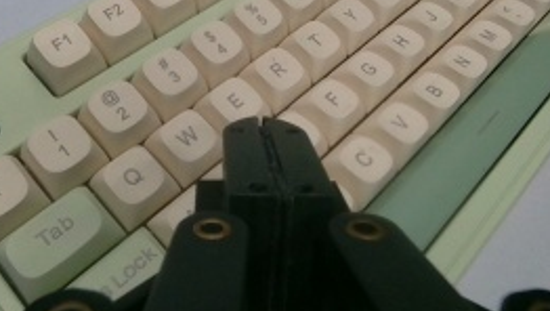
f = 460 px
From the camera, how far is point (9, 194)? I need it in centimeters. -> 10.4 centimeters.
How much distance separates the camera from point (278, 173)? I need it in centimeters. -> 7.9 centimeters.
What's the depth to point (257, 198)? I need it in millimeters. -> 72 millimeters.
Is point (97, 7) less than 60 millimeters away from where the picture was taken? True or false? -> False.
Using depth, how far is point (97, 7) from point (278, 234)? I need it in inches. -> 3.9 inches.
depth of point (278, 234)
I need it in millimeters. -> 74 millimeters.
